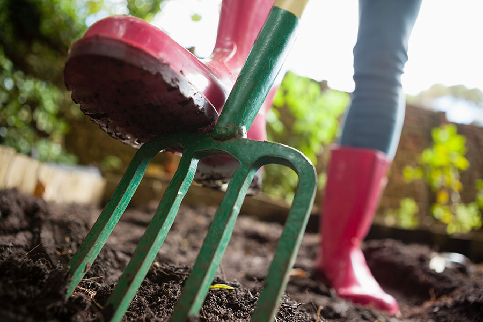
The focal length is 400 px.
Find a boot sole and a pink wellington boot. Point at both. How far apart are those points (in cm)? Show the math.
Boot sole: pixel (133, 92), depth ≈ 44.8 cm
Pink wellington boot: pixel (353, 224), depth ≈ 80.9 cm
Gap in the image plane ≈ 39.8 cm
Depth gap = 80.9 − 44.8 = 36.1 cm
Distance = √(gap in the image plane² + depth gap²) = √(39.8² + 36.1²) = 53.7 cm
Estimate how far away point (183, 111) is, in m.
0.465
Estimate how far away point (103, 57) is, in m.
0.421
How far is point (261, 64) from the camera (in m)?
0.490
